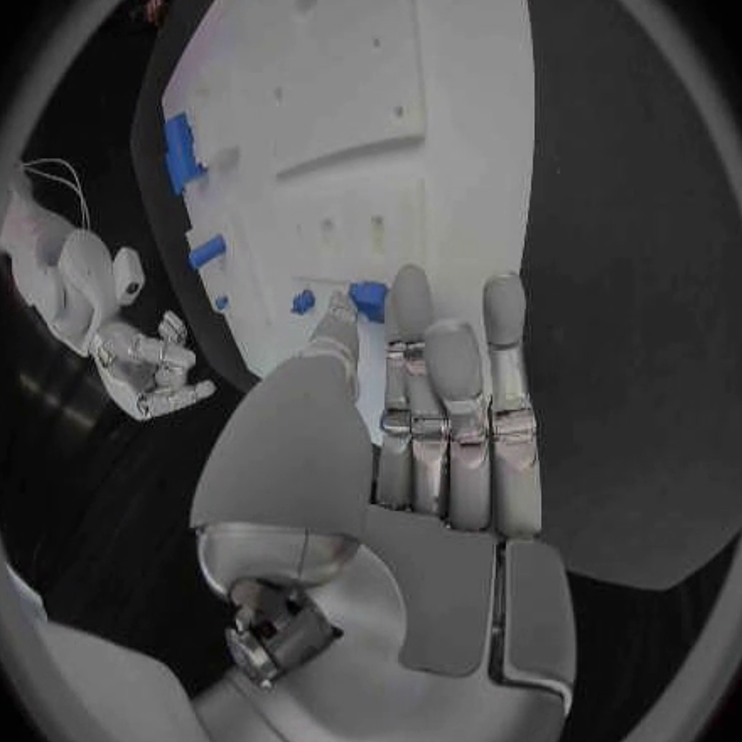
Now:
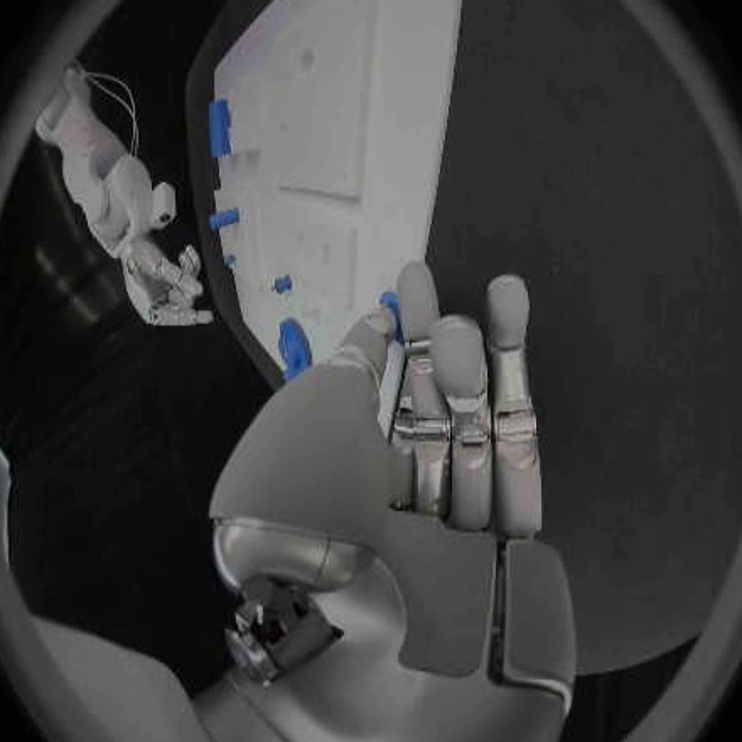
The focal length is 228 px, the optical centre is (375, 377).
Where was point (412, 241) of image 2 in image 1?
[512, 179]
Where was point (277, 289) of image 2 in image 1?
[297, 310]
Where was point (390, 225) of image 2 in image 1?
[476, 163]
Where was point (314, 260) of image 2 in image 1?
[354, 248]
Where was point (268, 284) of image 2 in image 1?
[280, 310]
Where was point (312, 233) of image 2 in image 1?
[348, 211]
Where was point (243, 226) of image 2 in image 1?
[232, 254]
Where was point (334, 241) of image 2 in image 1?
[390, 208]
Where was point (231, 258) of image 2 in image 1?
[222, 301]
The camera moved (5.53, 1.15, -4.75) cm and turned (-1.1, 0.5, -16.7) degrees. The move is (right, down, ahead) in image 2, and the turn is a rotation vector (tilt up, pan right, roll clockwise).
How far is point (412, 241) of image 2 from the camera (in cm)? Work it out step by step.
In image 1: (512, 179)
Lens distortion: too large to triangulate
Depth ≈ 12.1 cm
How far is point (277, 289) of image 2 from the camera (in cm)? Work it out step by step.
In image 1: (297, 310)
Lens distortion: too large to triangulate
Depth ≈ 21.7 cm
